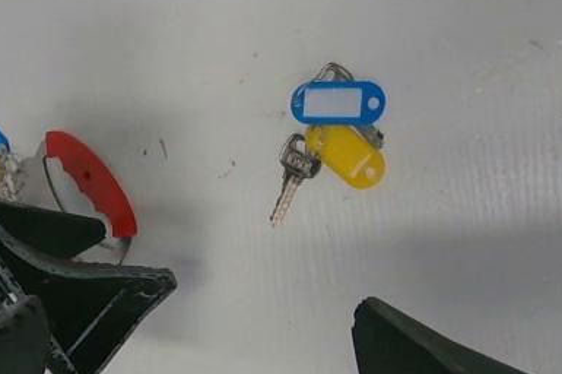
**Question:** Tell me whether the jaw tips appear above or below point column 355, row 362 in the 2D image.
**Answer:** Above

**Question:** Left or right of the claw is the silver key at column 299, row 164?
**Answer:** Right

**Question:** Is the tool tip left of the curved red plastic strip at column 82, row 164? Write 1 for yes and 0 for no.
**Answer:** 0

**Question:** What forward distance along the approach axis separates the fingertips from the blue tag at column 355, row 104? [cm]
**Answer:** 15.4 cm

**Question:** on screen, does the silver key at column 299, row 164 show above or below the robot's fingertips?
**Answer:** Above

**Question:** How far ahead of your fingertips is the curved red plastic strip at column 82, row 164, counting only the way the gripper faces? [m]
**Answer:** 0.225 m

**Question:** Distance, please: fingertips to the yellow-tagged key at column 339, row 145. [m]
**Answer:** 0.173 m

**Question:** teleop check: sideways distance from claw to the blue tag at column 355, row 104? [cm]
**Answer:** Right: 7.6 cm

